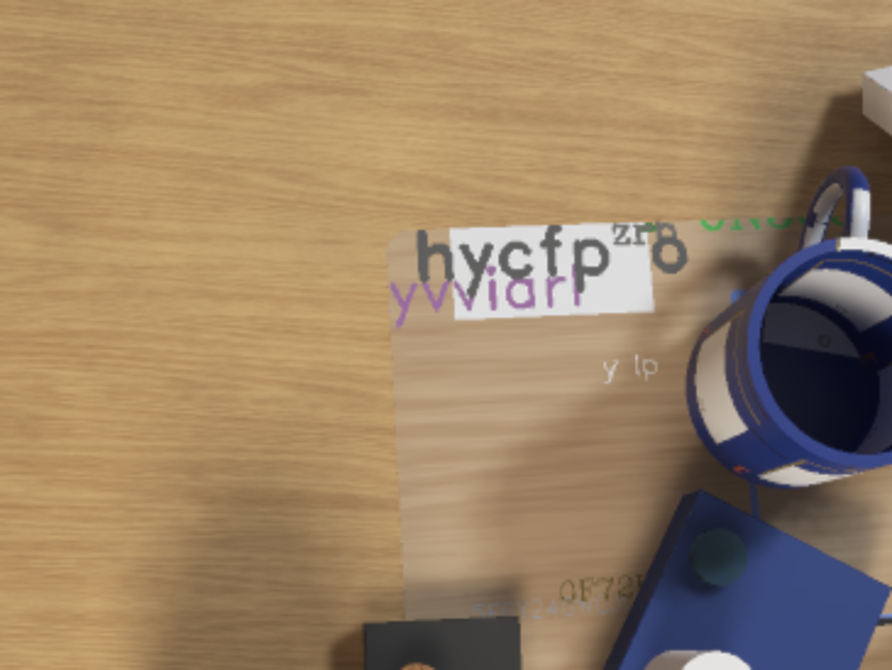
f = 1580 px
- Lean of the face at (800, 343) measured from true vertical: 90°
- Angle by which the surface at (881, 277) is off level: 90°
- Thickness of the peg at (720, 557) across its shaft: 2.2 cm
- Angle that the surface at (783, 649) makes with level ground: 0°
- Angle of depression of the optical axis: 78°
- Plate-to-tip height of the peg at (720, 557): 0.6 cm
